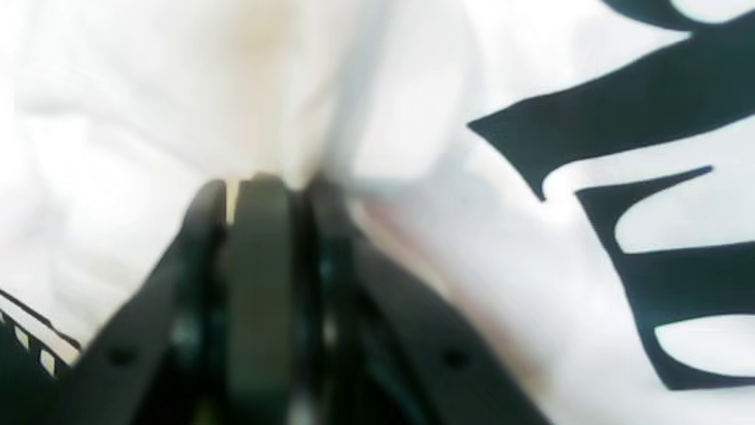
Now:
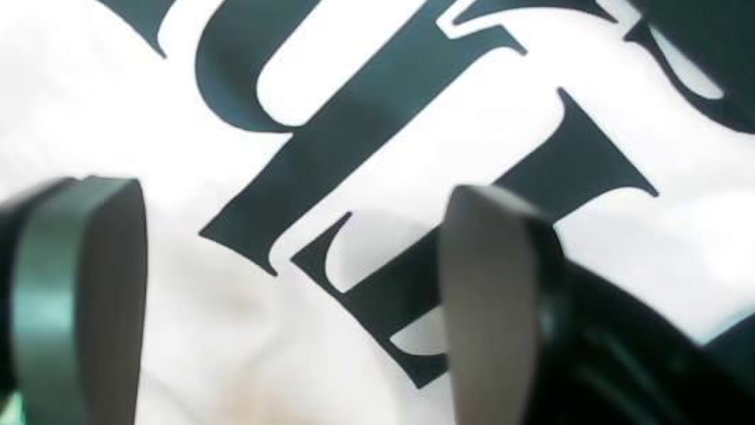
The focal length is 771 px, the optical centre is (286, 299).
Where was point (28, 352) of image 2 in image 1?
moved
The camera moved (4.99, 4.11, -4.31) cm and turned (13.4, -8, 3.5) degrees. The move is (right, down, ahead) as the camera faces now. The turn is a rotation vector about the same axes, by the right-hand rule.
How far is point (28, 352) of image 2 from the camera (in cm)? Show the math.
In image 1: it moved, so can't triangulate
Depth by eye ≈ 8.2 cm
